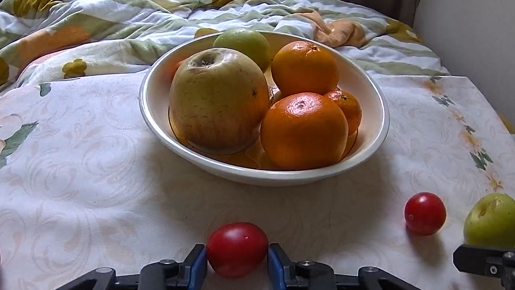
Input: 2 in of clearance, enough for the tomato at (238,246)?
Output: Yes.
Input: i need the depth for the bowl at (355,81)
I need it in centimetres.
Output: It's roughly 23 cm from the lens.
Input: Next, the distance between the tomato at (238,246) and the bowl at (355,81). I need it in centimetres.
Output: roughly 19 cm
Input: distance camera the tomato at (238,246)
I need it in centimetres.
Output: Looks like 14 cm.
